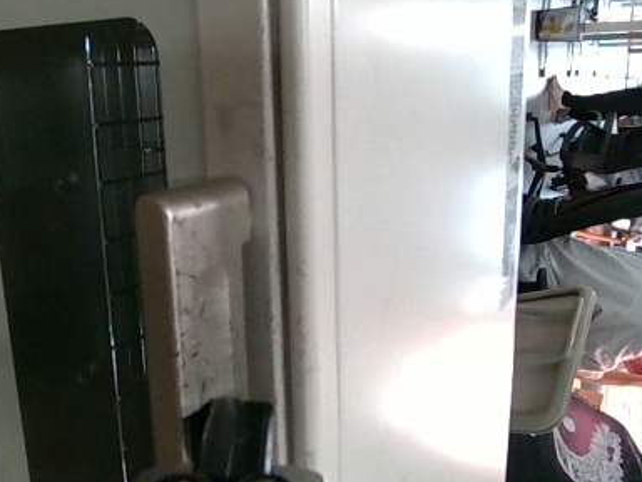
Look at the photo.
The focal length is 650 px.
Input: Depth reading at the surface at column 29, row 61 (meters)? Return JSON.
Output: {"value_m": 0.206}
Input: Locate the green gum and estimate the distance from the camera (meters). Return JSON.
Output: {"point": null, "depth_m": null}
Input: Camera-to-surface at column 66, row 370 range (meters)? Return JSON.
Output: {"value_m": 0.248}
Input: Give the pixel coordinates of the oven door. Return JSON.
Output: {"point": [66, 271]}
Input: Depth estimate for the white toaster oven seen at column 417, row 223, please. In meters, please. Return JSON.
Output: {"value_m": 0.211}
